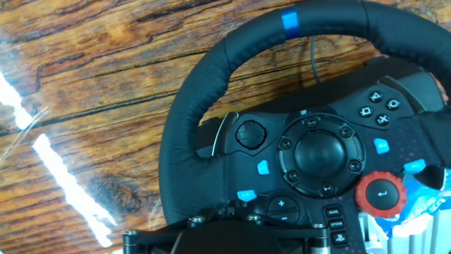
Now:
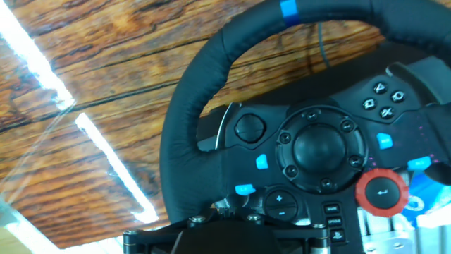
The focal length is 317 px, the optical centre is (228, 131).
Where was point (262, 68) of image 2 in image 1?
[255, 82]
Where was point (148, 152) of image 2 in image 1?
[133, 165]
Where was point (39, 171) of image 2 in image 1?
[11, 186]
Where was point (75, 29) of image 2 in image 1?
[66, 36]
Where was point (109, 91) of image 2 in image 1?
[97, 102]
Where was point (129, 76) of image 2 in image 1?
[120, 87]
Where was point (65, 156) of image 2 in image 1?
[43, 170]
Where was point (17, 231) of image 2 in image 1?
out of view
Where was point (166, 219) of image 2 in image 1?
hidden
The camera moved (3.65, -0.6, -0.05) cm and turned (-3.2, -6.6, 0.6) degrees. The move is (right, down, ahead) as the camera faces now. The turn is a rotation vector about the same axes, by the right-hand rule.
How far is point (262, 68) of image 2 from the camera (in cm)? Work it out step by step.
In image 1: (255, 82)
Lens distortion: small
With the camera's turn undone = (255, 82) rotated by (3.2, 6.6, -0.6) degrees = (292, 62)
Disparity in x = 292 - 262 = 30 px
Pixels from centre = 292 - 228 = 64 px
Depth = (focal length · move right - pixels from centre · move ahead) / disparity = (317 · 3.65 - 64 · (-0.05)) / 30 = (1157.05 - (-3.2)) / 30 = 1160.25 / 30 = 38.7 cm
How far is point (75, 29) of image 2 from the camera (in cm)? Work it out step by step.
In image 1: (66, 36)
Lens distortion: small
With the camera's turn undone = (66, 36) rotated by (3.2, 6.6, -0.6) degrees = (106, 23)
Disparity in x = 106 - 75 = 31 px
Pixels from centre = 106 - 228 = -122 px
Depth = (focal length · move right - pixels from centre · move ahead) / disparity = (317 · 3.65 - (-122) · (-0.05)) / 31 = (1157.05 - 6.1) / 31 = 1150.95 / 31 = 37.1 cm
